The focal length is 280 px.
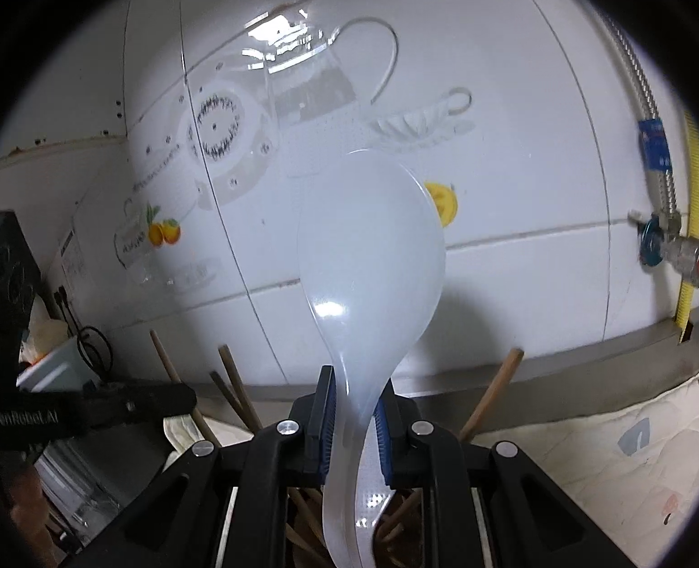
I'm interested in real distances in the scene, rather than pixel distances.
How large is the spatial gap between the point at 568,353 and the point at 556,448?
0.091 metres

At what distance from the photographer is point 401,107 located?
0.541ft

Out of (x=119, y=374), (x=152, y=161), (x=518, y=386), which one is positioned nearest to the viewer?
(x=518, y=386)

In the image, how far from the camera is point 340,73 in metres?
0.164

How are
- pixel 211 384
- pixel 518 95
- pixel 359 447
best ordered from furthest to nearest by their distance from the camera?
pixel 211 384
pixel 518 95
pixel 359 447

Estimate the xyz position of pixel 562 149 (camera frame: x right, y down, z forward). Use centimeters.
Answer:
(15.4, -10.2, 14.0)

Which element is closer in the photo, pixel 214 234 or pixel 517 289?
pixel 517 289

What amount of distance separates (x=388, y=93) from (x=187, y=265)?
25.5 centimetres

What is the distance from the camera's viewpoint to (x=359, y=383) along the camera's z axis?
116 mm

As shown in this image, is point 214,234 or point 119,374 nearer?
point 214,234

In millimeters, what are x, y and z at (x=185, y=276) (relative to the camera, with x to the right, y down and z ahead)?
(-183, -10, 272)

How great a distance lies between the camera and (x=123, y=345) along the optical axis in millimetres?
388

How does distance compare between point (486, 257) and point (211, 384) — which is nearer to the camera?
point (486, 257)

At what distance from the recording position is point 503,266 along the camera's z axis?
0.185 meters

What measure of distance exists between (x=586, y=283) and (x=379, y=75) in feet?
0.747

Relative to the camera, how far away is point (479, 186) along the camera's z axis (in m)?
0.171

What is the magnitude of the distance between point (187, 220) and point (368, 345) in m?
0.233

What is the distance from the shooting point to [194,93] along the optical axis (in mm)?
194

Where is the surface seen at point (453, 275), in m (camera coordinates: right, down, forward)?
(0.078, -0.007, 0.198)

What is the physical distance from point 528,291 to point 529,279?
0.033ft

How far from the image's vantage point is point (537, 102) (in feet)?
0.438

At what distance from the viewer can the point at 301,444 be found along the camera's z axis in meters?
0.072

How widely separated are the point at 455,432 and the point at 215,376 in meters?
0.212
